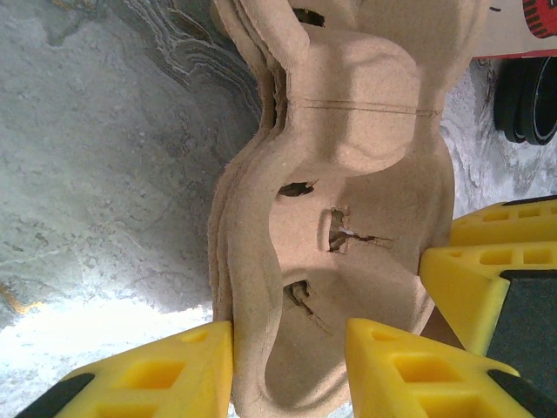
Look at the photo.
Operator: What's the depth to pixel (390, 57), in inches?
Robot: Somewhere near 3.9in.
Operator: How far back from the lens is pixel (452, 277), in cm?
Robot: 12.2cm from the camera.
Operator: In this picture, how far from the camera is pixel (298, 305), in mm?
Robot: 147mm, roughly.
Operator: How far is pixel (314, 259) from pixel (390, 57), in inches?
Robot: I'd say 3.6in.
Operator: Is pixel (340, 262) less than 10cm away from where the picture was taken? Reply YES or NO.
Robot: NO
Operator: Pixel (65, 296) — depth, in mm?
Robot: 107mm from the camera.
